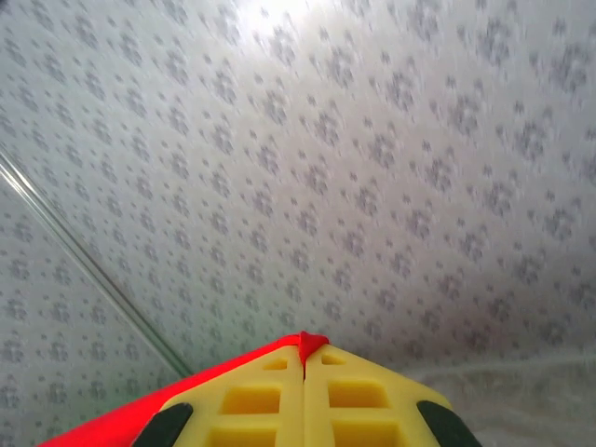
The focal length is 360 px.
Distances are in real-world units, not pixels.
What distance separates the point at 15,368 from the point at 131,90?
2.023 feet

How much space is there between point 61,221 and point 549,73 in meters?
0.990

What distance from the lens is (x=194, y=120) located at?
1.998 feet

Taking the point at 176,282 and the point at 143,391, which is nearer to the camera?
the point at 176,282

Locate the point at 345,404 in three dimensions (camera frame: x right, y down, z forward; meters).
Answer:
(0.009, 0.036, 0.073)

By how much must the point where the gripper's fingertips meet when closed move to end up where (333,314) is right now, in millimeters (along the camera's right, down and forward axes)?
(68, 146, 635)

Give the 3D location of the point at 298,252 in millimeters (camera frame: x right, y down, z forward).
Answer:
(-2, 54, 678)

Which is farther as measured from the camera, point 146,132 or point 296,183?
point 146,132

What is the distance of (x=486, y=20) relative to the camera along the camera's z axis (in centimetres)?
40.7

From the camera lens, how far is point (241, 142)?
1.968ft

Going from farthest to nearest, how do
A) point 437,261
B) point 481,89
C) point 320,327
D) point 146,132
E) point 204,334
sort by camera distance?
point 204,334 > point 320,327 > point 146,132 > point 437,261 > point 481,89

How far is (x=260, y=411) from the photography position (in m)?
0.073

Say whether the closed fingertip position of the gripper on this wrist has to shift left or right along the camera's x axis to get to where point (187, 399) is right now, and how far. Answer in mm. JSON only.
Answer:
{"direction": "left", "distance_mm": 21}

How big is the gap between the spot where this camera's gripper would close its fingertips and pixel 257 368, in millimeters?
20

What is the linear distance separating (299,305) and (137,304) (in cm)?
48.1

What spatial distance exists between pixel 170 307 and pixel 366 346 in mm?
498

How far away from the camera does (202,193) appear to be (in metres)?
0.685

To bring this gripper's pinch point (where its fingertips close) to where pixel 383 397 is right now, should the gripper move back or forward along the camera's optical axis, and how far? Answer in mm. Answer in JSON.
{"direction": "back", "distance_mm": 25}

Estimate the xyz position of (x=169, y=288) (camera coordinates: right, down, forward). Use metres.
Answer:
(-0.312, 0.155, 0.877)

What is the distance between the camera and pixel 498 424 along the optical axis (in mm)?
541

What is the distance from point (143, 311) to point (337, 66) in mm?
806

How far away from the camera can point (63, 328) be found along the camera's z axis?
834 millimetres

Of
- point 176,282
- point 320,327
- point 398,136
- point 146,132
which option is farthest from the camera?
point 176,282

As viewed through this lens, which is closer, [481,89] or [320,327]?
[481,89]

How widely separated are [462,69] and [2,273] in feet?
3.104

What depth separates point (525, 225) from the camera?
50.9 centimetres

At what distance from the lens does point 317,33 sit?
0.475 meters
